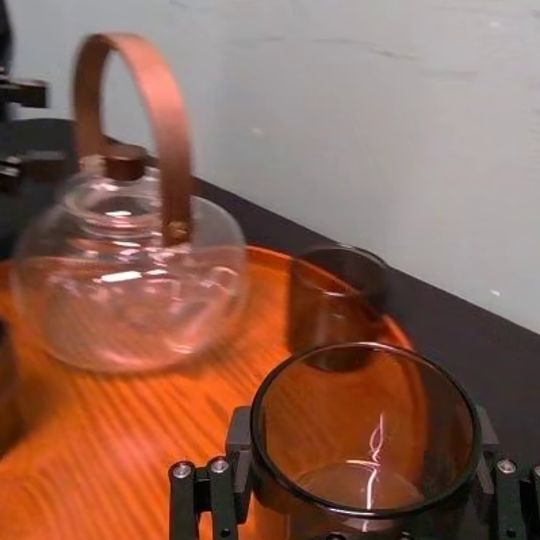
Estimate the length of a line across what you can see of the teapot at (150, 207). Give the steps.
Actual size ≈ 15.9 cm
Opposite edges: (99, 372), (184, 103)
Size in pixels = √((184 − 99)² + (372 − 103)²) = 282 px
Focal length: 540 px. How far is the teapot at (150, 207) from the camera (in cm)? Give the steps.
Distance = focal length × actual size / size in pixels = 540 × 15.9 / 282 = 30.4 cm
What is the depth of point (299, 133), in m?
0.528
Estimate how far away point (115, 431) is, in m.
0.283
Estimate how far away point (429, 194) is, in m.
0.453
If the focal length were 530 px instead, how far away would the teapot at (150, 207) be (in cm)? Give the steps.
Distance = focal length × actual size / size in pixels = 530 × 15.9 / 282 = 29.9 cm
